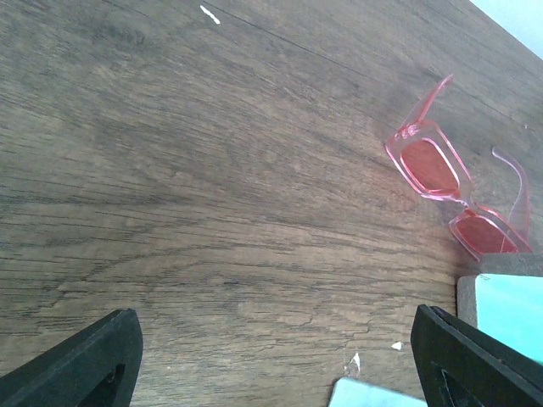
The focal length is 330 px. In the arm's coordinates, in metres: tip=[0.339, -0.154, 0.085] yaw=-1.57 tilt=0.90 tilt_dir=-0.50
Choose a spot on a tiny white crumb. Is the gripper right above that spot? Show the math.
Tiny white crumb: pixel (212, 16)
Where the gripper would land: (194, 323)
Gap right in the image: about -0.003 m
Gap up in the image: about 0.185 m
Image right, in the arm's axes = (cos(yaw), sin(yaw)) = (cos(-1.57), sin(-1.57)) = (0.001, -1.000)
Image up, in the arm's axes = (-sin(yaw), cos(yaw)) = (1.000, 0.001)
Move = gap right * image right + gap up * image up = -0.003 * (0.001, -1.000) + 0.185 * (1.000, 0.001) = (0.185, 0.003) m
Target = tip + move = (0.339, -0.154) + (0.185, 0.003) = (0.524, -0.151) m
Distance to move = sqrt(0.185^2 + 0.003^2) = 0.185 m
Lined up (within 0.02 m)? 0.185 >= 0.02, so no
